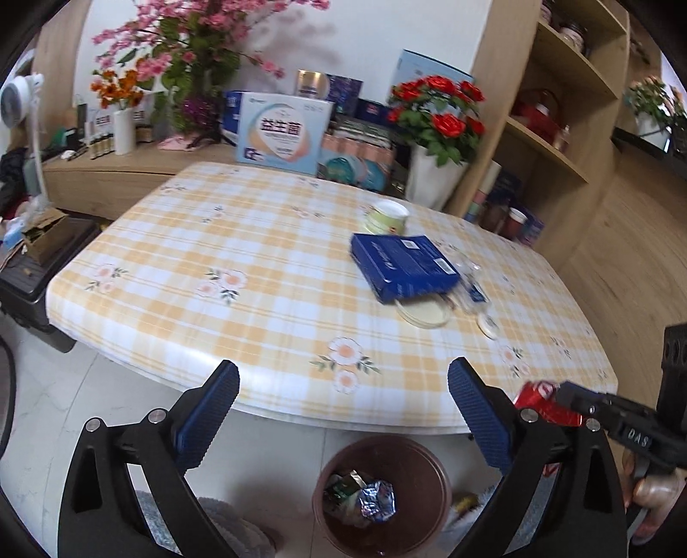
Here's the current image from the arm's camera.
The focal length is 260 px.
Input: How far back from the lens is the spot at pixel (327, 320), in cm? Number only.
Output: 32.4
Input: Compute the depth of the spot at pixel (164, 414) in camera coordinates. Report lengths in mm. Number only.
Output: 63
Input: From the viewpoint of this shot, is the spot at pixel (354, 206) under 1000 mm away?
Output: Yes.
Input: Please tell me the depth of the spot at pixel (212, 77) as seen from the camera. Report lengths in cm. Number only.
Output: 72.3
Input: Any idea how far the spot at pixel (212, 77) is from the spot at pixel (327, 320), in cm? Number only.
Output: 109.7
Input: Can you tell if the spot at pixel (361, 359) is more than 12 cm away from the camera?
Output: Yes.
